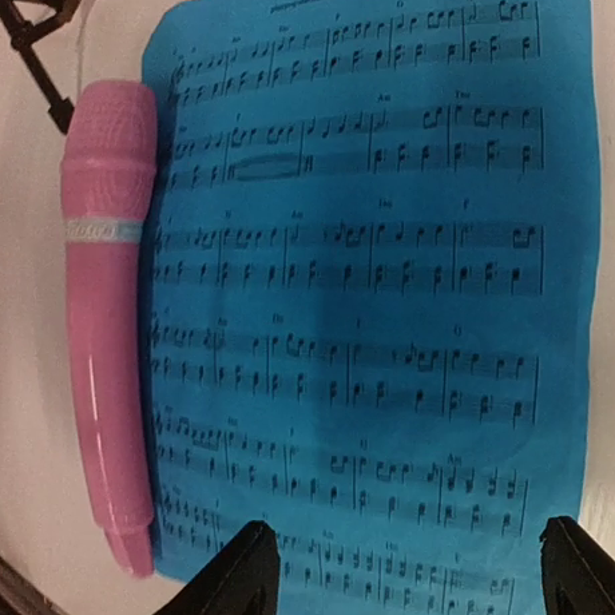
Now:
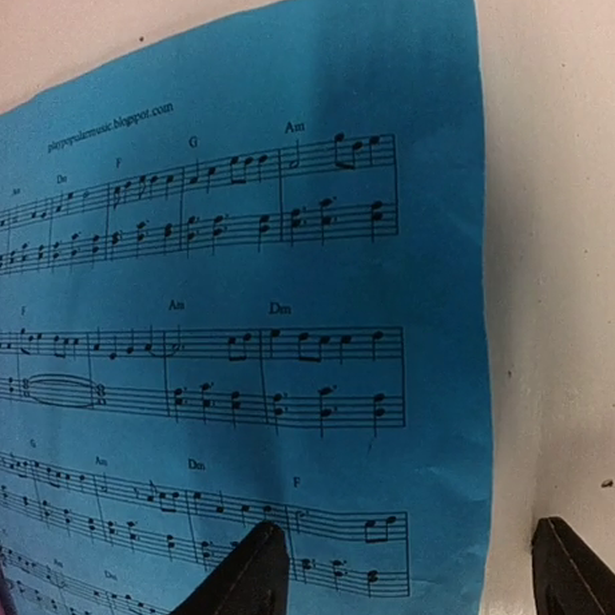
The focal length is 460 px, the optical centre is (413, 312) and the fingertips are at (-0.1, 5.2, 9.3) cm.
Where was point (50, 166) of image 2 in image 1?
[272, 21]
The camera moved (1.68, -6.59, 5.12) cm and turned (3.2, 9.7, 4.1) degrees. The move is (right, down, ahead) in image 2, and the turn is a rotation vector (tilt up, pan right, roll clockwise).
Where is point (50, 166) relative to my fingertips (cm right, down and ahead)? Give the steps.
Same point in image 1: (272, 21)
Lens distortion: too large to triangulate
Depth by eye ~ 10.9 cm
Right of the camera ~ -11.5 cm
Down from the camera ~ -4.6 cm
Offset = (right, down, depth) - fingertips = (-11.5, -4.6, 10.9) - (-0.1, 5.2, 9.3) = (-11.4, -9.8, 1.6) cm
Would closing now pinch that exact spot? no
